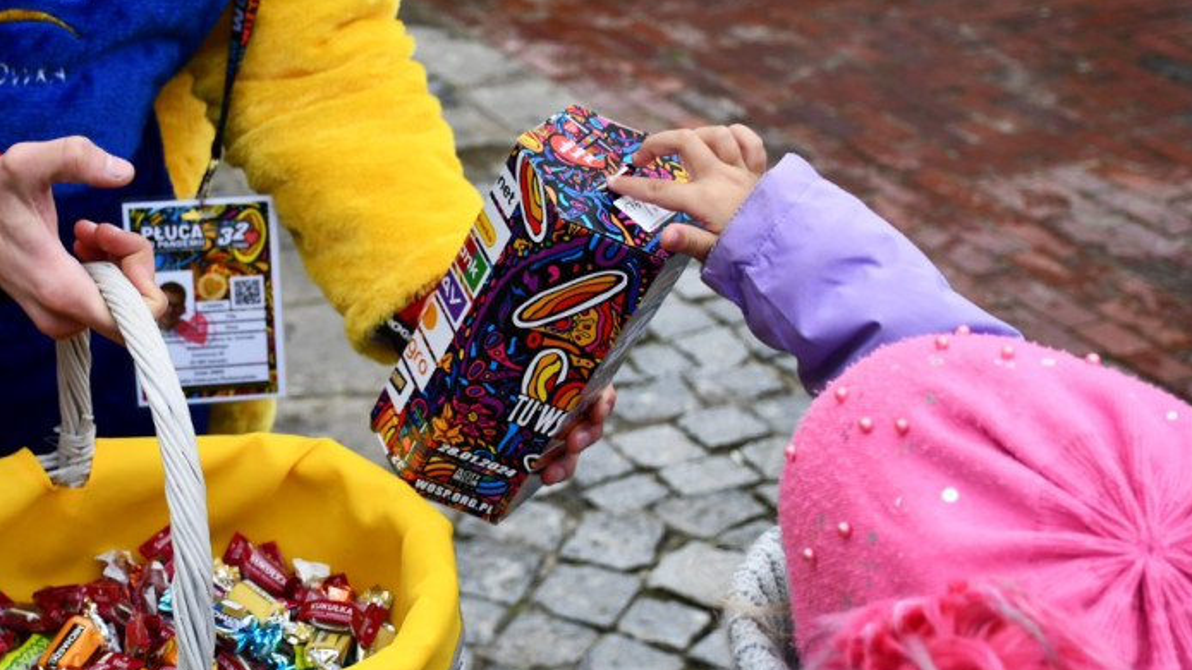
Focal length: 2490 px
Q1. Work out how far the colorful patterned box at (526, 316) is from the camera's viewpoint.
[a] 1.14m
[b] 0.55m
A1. a

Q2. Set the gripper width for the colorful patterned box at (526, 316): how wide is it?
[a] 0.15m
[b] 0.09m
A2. b

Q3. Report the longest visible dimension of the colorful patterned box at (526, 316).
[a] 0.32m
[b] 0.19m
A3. b

